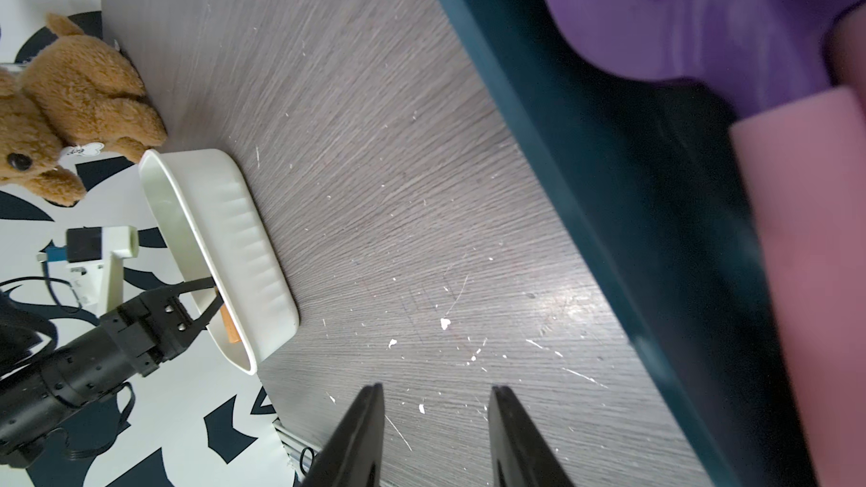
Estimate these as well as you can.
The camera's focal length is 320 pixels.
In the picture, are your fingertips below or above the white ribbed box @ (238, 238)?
below
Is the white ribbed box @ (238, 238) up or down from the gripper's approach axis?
down
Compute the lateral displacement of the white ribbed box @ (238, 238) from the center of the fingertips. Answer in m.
left: 0.21 metres
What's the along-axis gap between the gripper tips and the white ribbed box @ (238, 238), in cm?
22 centimetres
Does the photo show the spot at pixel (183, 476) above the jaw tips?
no
